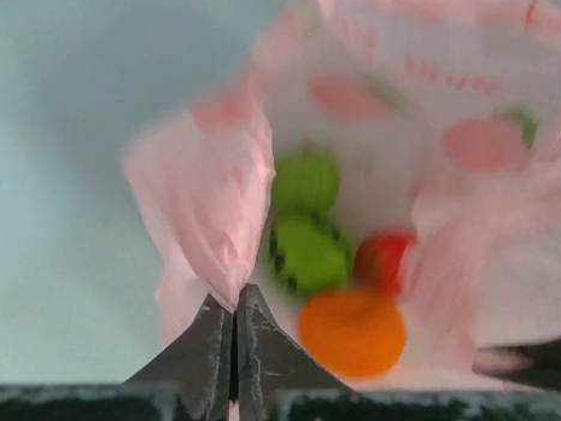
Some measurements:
From where the camera sits, does the surface at x=255, y=36 lie nearer than the surface at x=98, y=328? Return a boolean. false
How far off is the surface at x=82, y=267 from whoever took this picture? Give it in millimeters. 479 millimeters
I want to know how far the surface at x=211, y=27 is from the camera. Give it in millimeters. 652 millimeters
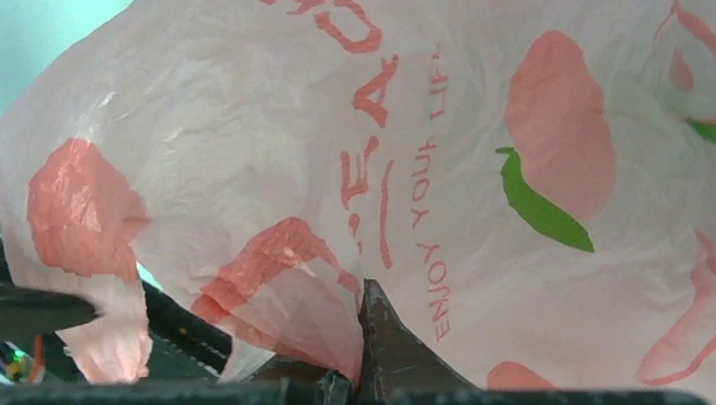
From where the camera sits, does the surface at x=250, y=191 lie nearer than the surface at x=618, y=10? Return a boolean. true
How far off is the surface at x=706, y=0 from whoever took this picture? Give it in millimeters. 289 millimeters
I want to know how far the surface at x=621, y=212 is from the camera. Give it in millimeters. 292 millimeters
